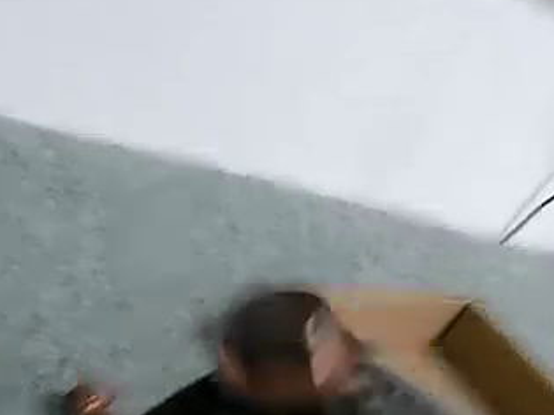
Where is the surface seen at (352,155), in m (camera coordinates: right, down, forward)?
(0.059, -0.041, 0.622)

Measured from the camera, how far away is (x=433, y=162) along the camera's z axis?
0.667 metres

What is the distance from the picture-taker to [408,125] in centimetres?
63.0

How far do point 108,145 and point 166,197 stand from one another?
0.050m

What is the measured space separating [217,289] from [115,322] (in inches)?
2.69

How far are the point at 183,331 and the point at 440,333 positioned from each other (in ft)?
0.578

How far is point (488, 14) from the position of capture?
0.596 m

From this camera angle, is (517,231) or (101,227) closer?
(101,227)

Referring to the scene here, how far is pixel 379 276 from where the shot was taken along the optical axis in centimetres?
49.3

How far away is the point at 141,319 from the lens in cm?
33.8

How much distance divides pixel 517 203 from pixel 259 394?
675 mm

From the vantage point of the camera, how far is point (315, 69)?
1.822 feet

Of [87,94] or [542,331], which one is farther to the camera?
[542,331]

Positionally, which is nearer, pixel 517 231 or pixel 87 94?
pixel 87 94

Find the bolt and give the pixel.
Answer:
(278, 342)

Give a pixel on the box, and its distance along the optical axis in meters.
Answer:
[512,398], 0.421 meters

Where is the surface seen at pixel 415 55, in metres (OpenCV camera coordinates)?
(0.102, -0.112, 0.588)

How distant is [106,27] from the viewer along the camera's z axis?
1.540 feet

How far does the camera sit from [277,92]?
0.552 meters
